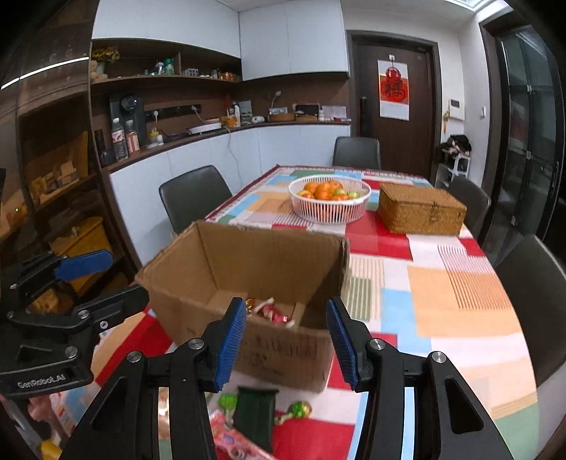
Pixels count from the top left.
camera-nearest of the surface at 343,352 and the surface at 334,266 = surface at 343,352
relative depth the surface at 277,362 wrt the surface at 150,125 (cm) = -99.7
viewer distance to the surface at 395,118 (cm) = 185.5
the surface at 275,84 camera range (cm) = 185.8
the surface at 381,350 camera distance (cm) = 7.1
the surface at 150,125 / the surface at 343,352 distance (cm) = 176.2
